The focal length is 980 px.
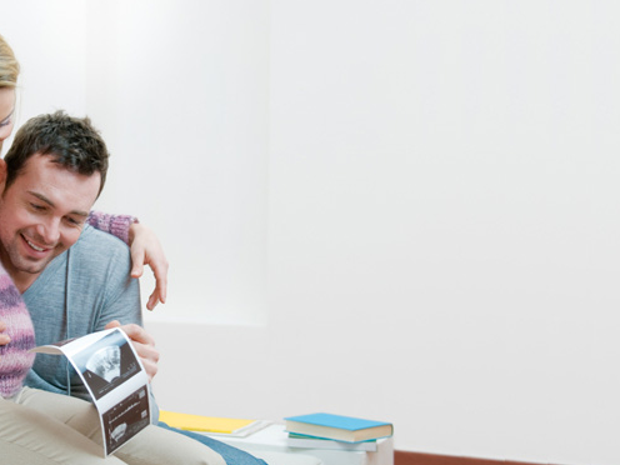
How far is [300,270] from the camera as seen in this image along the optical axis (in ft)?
12.2

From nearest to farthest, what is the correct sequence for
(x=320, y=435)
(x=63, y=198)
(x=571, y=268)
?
(x=63, y=198) → (x=320, y=435) → (x=571, y=268)

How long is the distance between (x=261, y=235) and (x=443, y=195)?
2.47 feet

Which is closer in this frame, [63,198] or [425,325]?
[63,198]

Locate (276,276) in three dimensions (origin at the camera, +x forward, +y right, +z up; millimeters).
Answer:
(3730, -126, -169)

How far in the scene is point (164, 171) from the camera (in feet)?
13.1

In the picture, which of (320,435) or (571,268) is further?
(571,268)

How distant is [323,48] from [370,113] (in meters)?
0.31

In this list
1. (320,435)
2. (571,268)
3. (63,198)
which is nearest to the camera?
(63,198)

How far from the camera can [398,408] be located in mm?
3616

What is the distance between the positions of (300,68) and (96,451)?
7.95 ft

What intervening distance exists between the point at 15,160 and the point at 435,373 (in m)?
2.20

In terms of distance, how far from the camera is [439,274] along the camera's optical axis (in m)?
3.55

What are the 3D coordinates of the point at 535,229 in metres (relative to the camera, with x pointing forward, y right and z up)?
(3.46, 0.79, 0.01)

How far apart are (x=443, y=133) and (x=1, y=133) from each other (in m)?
2.25

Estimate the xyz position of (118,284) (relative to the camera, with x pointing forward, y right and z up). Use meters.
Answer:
(1.93, -0.38, -0.10)

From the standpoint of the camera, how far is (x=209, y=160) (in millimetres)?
3927

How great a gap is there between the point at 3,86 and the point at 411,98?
2.28m

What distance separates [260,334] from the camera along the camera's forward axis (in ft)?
12.3

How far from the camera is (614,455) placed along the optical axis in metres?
3.41

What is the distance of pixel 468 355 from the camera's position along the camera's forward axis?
3529 millimetres

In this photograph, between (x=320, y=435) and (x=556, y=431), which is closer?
(x=320, y=435)

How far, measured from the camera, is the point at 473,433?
3544mm
